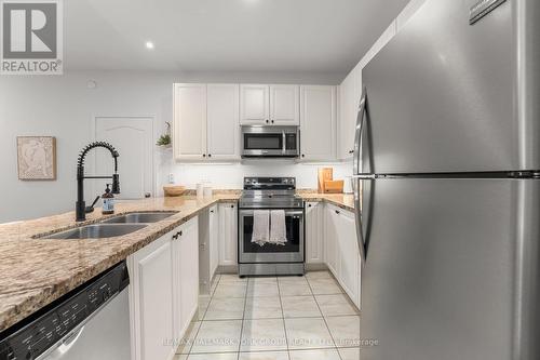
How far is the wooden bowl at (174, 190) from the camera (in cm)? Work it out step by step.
Endpoints: (163, 190), (186, 190)
True size: about 29.3 cm
Apparent size = 186 - 163 = 23 px
Focal length: about 270 px
Depth = focal length * true size / apparent size = 270 * 29.3 / 23 = 344.0 cm
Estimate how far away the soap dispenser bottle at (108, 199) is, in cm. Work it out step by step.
Endpoints: (107, 184), (108, 214)
True size: about 20.1 cm
Apparent size = sqrt((108 - 107)^2 + (214 - 184)^2) = 30 px
Depth = focal length * true size / apparent size = 270 * 20.1 / 30 = 180.9 cm
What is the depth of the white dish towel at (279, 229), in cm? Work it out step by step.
Endpoints: (278, 209), (278, 244)
True size: about 38.5 cm
Apparent size = 244 - 209 = 35 px
Depth = focal length * true size / apparent size = 270 * 38.5 / 35 = 297.0 cm
